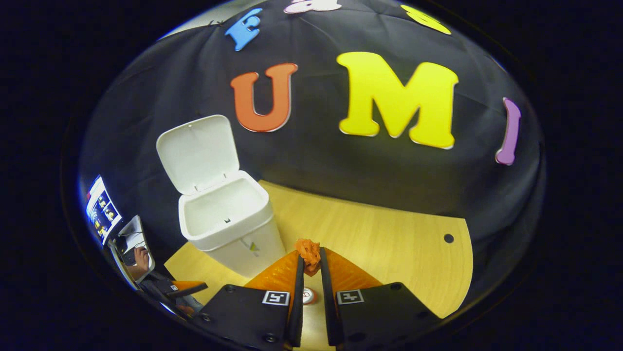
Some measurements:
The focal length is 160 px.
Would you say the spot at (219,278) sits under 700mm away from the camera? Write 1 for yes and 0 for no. 1
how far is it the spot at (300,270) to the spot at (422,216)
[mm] That's roughly 664mm.
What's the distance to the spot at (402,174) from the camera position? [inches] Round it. Approximately 19in.
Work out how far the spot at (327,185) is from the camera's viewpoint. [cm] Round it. 65cm or so.
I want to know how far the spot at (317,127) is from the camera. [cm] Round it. 50cm.
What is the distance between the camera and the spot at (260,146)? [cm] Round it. I'd estimate 65cm.
